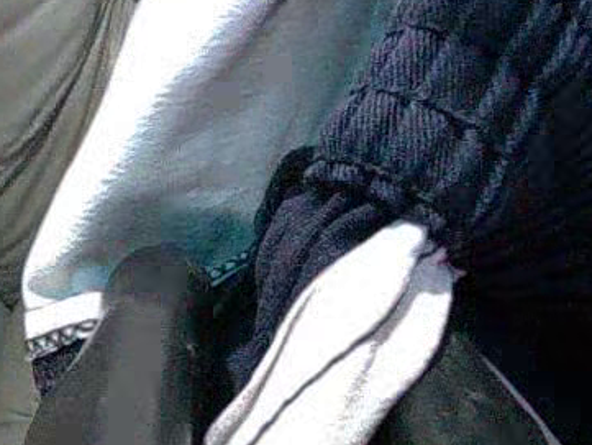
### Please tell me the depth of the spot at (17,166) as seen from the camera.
90.4 cm

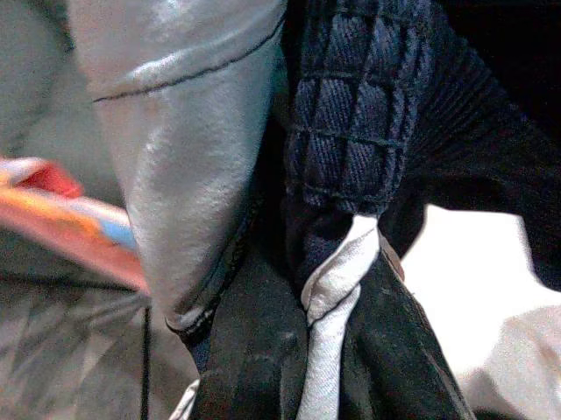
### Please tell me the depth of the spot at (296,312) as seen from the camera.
6.0 cm

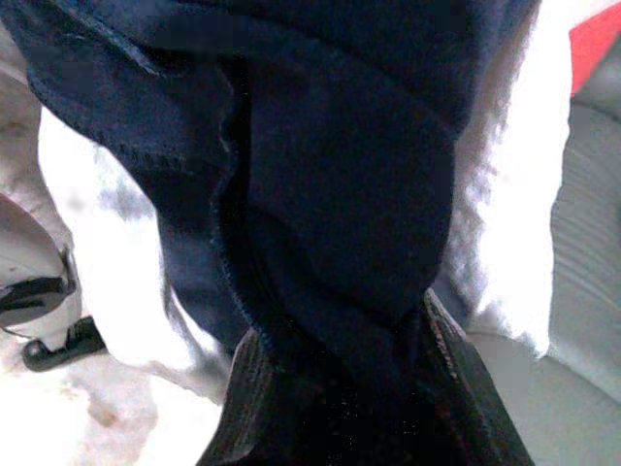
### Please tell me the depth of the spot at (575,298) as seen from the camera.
52.1 cm

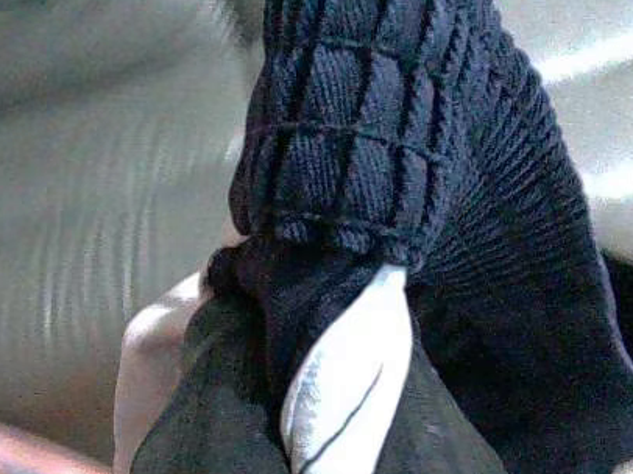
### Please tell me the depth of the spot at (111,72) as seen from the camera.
90.2 cm

